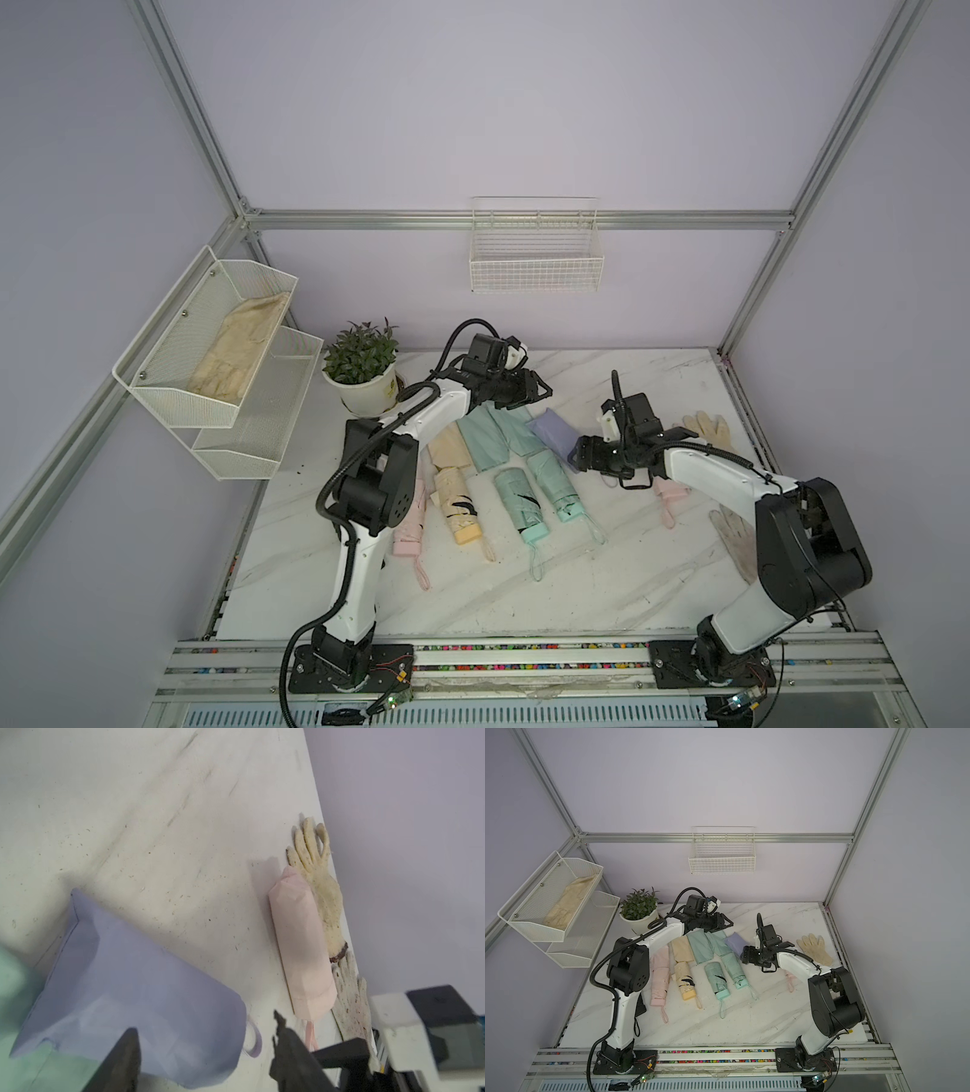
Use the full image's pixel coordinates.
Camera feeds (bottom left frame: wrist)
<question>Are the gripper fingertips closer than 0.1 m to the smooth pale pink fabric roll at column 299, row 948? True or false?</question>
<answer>False</answer>
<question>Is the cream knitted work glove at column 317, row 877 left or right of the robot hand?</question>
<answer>Right, as far as I can tell.</answer>
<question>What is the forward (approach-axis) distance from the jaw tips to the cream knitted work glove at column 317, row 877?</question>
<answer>That'd be 13.9 in.</answer>
